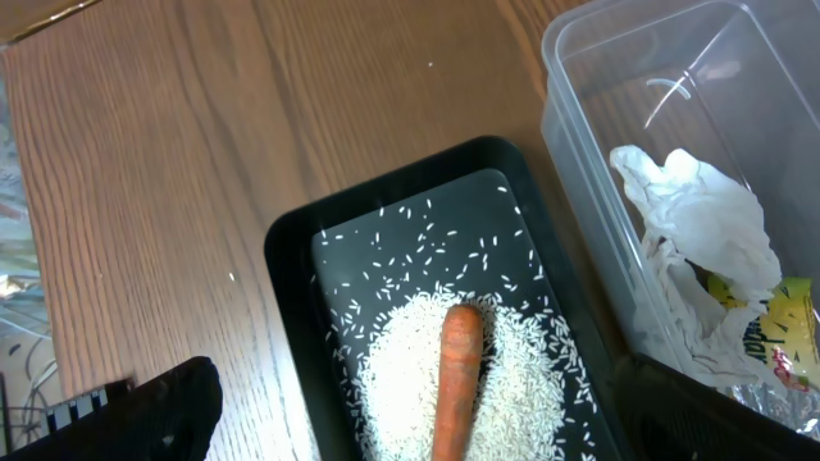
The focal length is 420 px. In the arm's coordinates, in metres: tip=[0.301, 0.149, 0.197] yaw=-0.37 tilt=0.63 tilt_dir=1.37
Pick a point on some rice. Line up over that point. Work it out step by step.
Rice: at (520, 392)
Where the gripper would land: (445, 328)
Error right in the picture ≈ 0.050 m
Error up in the picture ≈ -0.043 m
Picture right, in the arm's axes = (cos(yaw), sin(yaw)) = (cos(-0.37), sin(-0.37)) = (0.932, -0.362)
Picture up, in the arm's axes = (-sin(yaw), cos(yaw)) = (0.362, 0.932)
Move = error right × picture right + error up × picture up = 0.050 × (0.932, -0.362) + (-0.043) × (0.362, 0.932) = (0.031, -0.058) m
Goal = tip + move = (0.301, 0.149) + (0.031, -0.058) = (0.332, 0.091) m
Distance to move = √(0.031² + (-0.058)²) = 0.066 m
Lined up before the move (within 0.02 m)? 0.066 ≥ 0.02, so no
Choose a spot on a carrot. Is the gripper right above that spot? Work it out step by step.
Carrot: at (458, 372)
Where the gripper would land: (445, 328)
Error right in the picture ≈ 0.008 m
Error up in the picture ≈ -0.027 m
Picture right, in the arm's axes = (cos(yaw), sin(yaw)) = (cos(-0.37), sin(-0.37)) = (0.932, -0.362)
Picture up, in the arm's axes = (-sin(yaw), cos(yaw)) = (0.362, 0.932)
Move = error right × picture right + error up × picture up = 0.008 × (0.932, -0.362) + (-0.027) × (0.362, 0.932) = (-0.002, -0.028) m
Goal = tip + move = (0.301, 0.149) + (-0.002, -0.028) = (0.299, 0.121) m
Distance to move = √((-0.002)² + (-0.028)²) = 0.028 m
Lined up (within 0.02 m)? 0.028 ≥ 0.02, so no
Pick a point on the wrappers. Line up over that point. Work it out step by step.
Wrappers: at (698, 219)
Where the gripper would land: (445, 328)
Error right in the picture ≈ 0.156 m
Error up in the picture ≈ 0.067 m
Picture right, in the arm's axes = (cos(yaw), sin(yaw)) = (cos(-0.37), sin(-0.37)) = (0.932, -0.362)
Picture up, in the arm's axes = (-sin(yaw), cos(yaw)) = (0.362, 0.932)
Move = error right × picture right + error up × picture up = 0.156 × (0.932, -0.362) + 0.067 × (0.362, 0.932) = (0.170, 0.006) m
Goal = tip + move = (0.301, 0.149) + (0.170, 0.006) = (0.471, 0.155) m
Distance to move = √(0.170² + 0.006²) = 0.170 m
Lined up before the move (within 0.02 m)? 0.170 ≥ 0.02, so no
